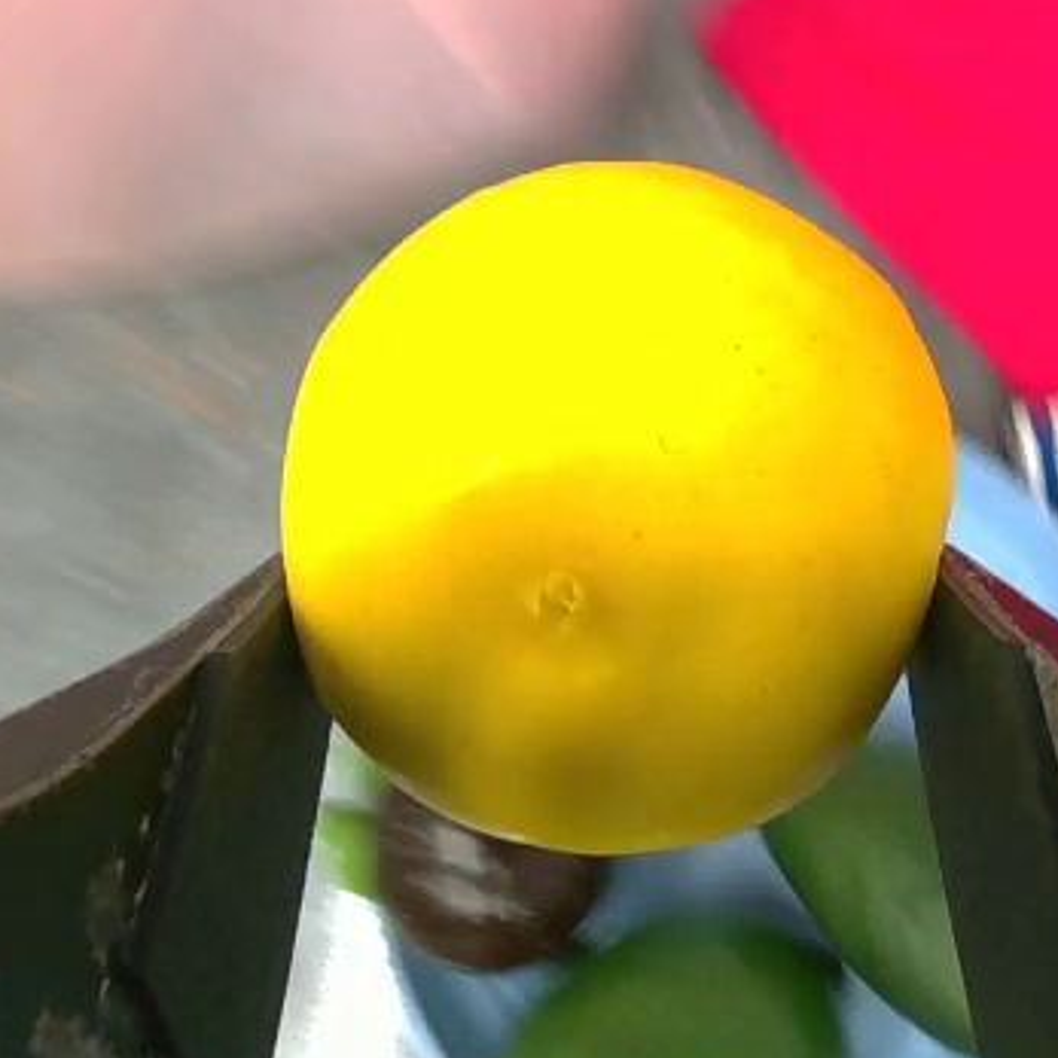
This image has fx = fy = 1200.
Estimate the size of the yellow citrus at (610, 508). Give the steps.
Actual size: about 7.4 cm
Edge pixels: (527, 841), (694, 173)
Size in pixels = sqrt((694 - 527)^2 + (841 - 173)^2) = 689 px
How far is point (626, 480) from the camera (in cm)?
11.3
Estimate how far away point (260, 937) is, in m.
0.113
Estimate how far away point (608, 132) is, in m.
0.356
